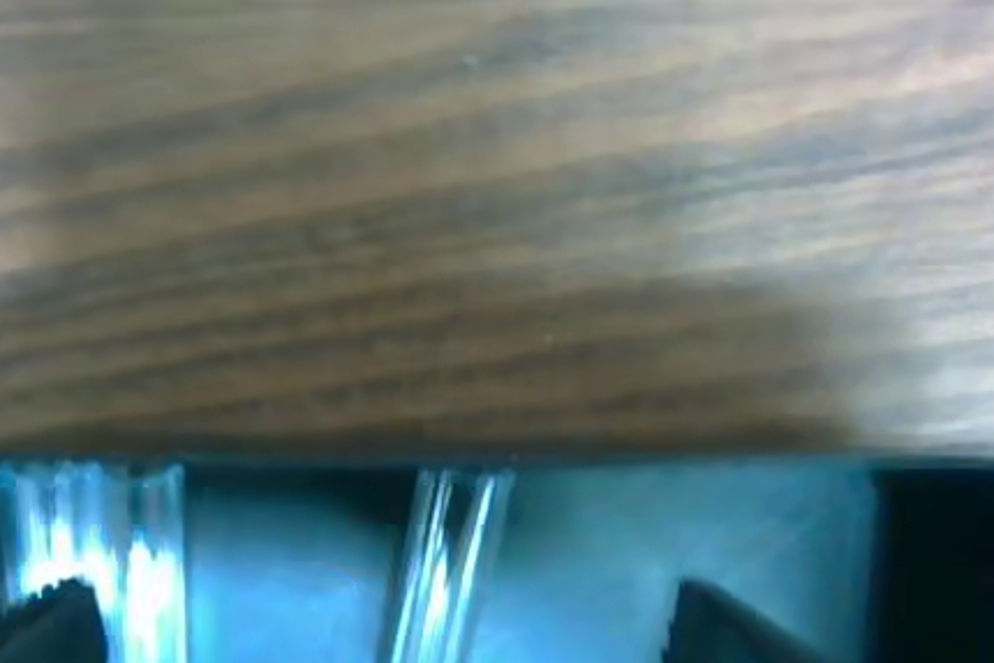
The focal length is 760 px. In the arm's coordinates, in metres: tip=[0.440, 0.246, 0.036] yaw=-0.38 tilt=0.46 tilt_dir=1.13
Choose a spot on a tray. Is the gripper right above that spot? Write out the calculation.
Tray: at (965, 594)
Where the gripper would land: (402, 506)
Offset right in the picture ≈ 0.095 m
Offset up in the picture ≈ -0.011 m
Picture right, in the arm's axes = (cos(yaw), sin(yaw)) = (cos(-0.38), sin(-0.38)) = (0.929, -0.371)
Picture up, in the arm's axes = (-sin(yaw), cos(yaw)) = (0.371, 0.929)
Move = offset right * picture right + offset up * picture up = 0.095 * (0.929, -0.371) + (-0.011) * (0.371, 0.929) = (0.084, -0.045) m
New position = tip + move = (0.440, 0.246) + (0.084, -0.045) = (0.524, 0.201) m
Length of the move = sqrt(0.084^2 + (-0.045)^2) = 0.095 m
Lined up (within 0.02 m)? 0.095 >= 0.02, so no
